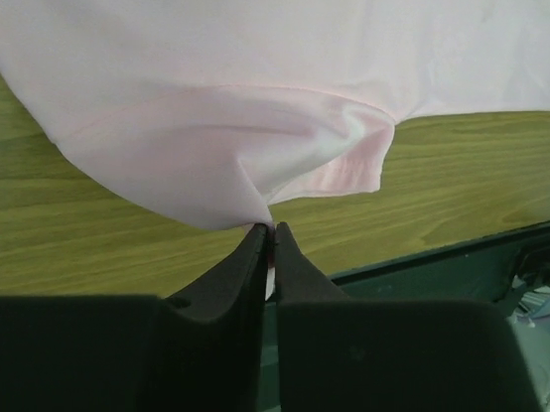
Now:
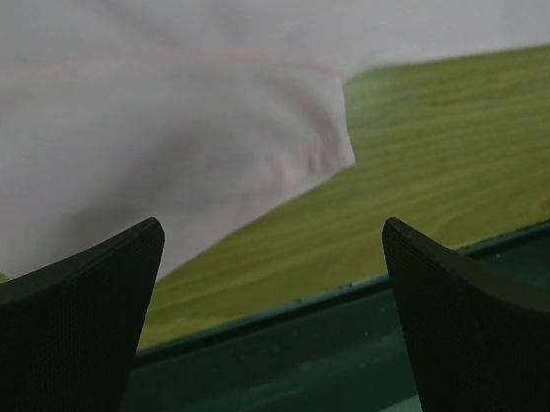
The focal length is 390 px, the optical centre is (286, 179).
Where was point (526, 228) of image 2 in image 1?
[490, 236]
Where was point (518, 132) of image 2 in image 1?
[503, 161]
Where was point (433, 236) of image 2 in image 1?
[428, 235]
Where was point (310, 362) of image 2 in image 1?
hidden
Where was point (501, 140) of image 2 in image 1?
[491, 165]
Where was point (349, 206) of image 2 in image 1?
[379, 203]
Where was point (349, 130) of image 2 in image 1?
[395, 144]
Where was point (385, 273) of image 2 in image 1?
[389, 260]
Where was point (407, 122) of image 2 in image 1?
[434, 143]
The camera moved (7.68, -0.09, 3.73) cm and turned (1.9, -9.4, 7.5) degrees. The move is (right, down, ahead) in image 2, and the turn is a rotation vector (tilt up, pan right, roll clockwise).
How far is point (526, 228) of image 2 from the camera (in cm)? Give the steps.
Same point in image 1: (490, 236)
Lens distortion: small
Corrected for the turn = (490, 236) rotated by (-1.9, 9.4, -7.5) degrees = (589, 222)
Parallax in x = 589 − 526 = 63 px
Pixels from centre = 589 − 286 = 303 px
Depth = (focal length × move right − pixels from centre × move ahead) / parallax = (390 × 7.68 − 303 × 3.73) / 63 = (2995.2 − 1130.19) / 63 = 1865.01 / 63 = 29.6 cm
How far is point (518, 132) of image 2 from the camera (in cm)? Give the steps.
Same point in image 1: (503, 161)
Lens distortion: small
Corrected for the turn = (503, 161) rotated by (-1.9, 9.4, -7.5) degrees = (591, 137)
Parallax in x = 591 − 518 = 73 px
Pixels from centre = 591 − 286 = 305 px
Depth = (focal length × move right − pixels from centre × move ahead) / parallax = (390 × 7.68 − 305 × 3.73) / 73 = (2995.2 − 1137.65) / 73 = 1857.55 / 73 = 25.4 cm
